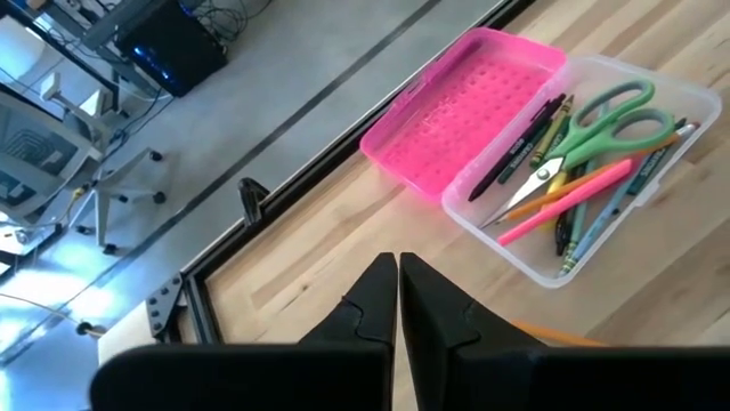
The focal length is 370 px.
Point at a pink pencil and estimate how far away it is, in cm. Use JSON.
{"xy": [622, 169], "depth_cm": 31.0}
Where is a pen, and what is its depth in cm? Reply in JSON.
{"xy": [551, 106], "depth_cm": 37.5}
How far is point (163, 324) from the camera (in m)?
0.447
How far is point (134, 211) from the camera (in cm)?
225.7
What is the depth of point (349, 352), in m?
0.035
